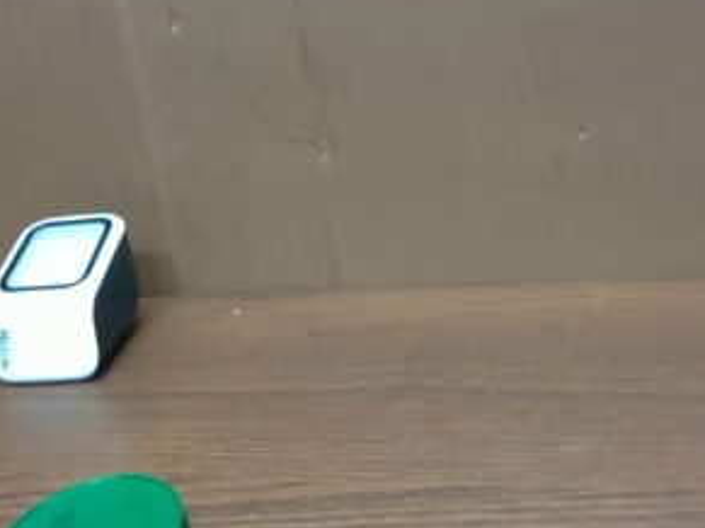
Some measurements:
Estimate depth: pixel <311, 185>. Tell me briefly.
63.5 centimeters or so.
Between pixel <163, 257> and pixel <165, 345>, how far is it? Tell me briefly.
I'd say 11.5 centimeters.
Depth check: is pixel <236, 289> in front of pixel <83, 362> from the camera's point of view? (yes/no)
No.
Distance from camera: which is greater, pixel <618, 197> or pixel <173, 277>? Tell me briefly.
Looks like pixel <173, 277>.
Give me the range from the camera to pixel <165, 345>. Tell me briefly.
Looks like 60.3 centimeters.
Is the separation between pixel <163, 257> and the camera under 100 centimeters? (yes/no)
Yes.
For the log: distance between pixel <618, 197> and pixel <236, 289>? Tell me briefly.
Somewhere around 32.3 centimeters.
